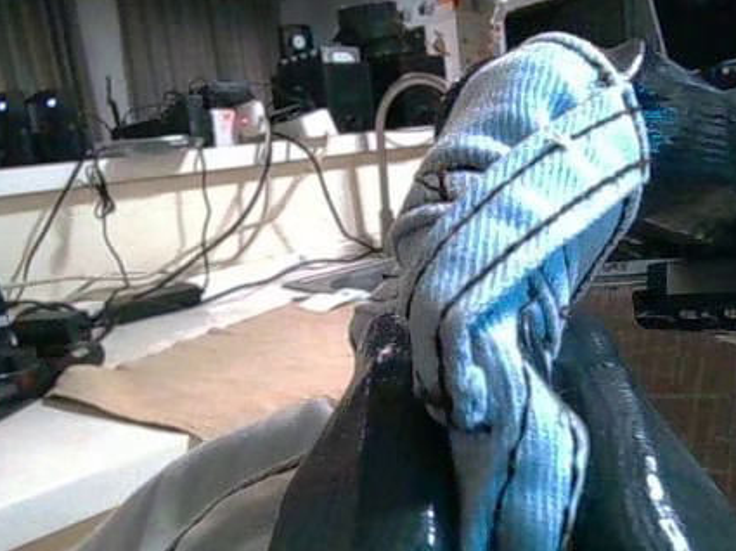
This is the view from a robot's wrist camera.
* **lens-to-pixel (213,300) distance:** 105 cm
* **pixel (683,44) camera distance:** 18 cm
* **distance between pixel (101,416) and pixel (683,44):** 62 cm
* **pixel (454,288) depth (from camera):** 6 cm
